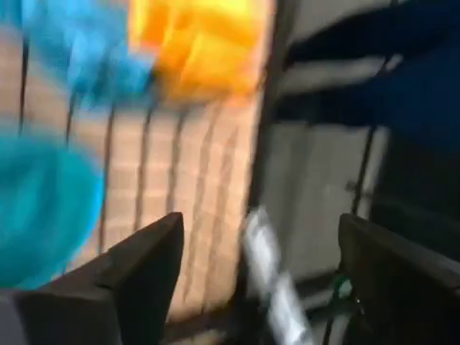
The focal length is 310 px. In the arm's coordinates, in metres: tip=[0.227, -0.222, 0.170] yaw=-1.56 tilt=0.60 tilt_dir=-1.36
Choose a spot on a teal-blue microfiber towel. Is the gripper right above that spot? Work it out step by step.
Teal-blue microfiber towel: at (16, 186)
Where the gripper would land: (125, 155)
Error right in the image: about -0.078 m
Error up in the image: about -0.012 m
Image right, in the arm's axes = (cos(yaw), sin(yaw)) = (cos(-1.56), sin(-1.56)) = (0.011, -1.000)
Image up, in the arm's axes = (-sin(yaw), cos(yaw)) = (1.000, 0.011)
Move = error right * image right + error up * image up = -0.078 * (0.011, -1.000) + (-0.012) * (1.000, 0.011) = (-0.013, 0.078) m
New position = tip + move = (0.227, -0.222) + (-0.013, 0.078) = (0.214, -0.144) m
Distance to move = sqrt((-0.013)^2 + 0.078^2) = 0.079 m
Lined up (within 0.02 m)? 0.079 >= 0.02, so no
